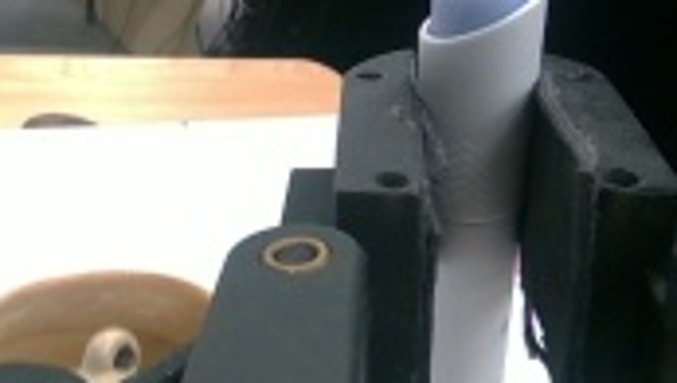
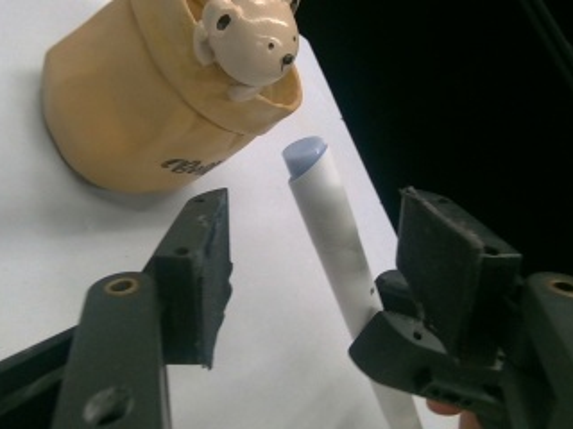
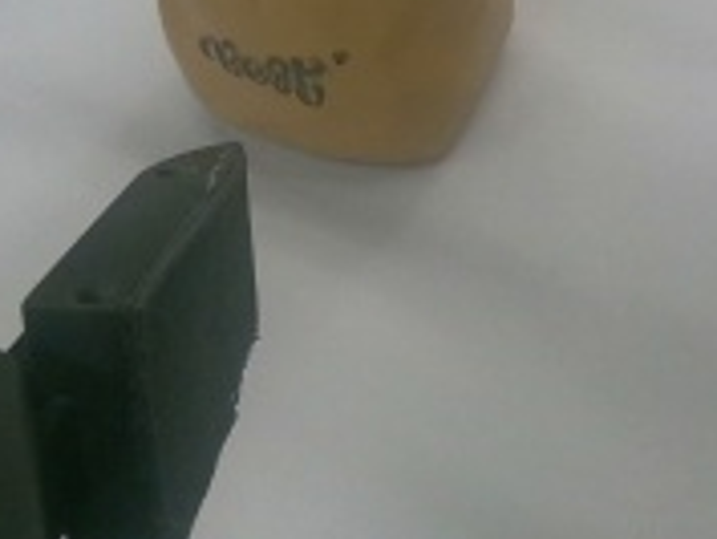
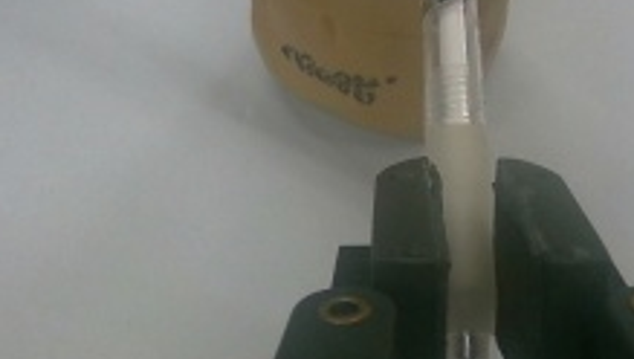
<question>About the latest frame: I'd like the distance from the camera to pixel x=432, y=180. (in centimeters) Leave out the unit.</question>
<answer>10.6</answer>
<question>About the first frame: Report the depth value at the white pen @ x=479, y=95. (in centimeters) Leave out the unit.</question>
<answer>9.8</answer>
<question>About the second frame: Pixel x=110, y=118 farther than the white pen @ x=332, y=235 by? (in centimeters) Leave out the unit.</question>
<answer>3.2</answer>
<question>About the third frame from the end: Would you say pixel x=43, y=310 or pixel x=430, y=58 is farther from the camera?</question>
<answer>pixel x=430, y=58</answer>
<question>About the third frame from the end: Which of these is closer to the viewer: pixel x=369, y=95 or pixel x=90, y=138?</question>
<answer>pixel x=90, y=138</answer>
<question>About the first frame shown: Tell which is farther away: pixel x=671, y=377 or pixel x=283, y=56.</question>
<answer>pixel x=283, y=56</answer>
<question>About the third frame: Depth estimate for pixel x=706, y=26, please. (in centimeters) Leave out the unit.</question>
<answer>22.4</answer>
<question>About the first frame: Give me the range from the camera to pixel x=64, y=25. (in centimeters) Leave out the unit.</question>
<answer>200.4</answer>
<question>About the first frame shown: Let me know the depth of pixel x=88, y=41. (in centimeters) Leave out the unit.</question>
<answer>199.0</answer>
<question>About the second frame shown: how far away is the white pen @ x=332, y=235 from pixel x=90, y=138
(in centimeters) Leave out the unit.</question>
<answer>9.7</answer>
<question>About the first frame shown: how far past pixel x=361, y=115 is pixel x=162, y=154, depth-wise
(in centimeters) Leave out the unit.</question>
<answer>32.7</answer>
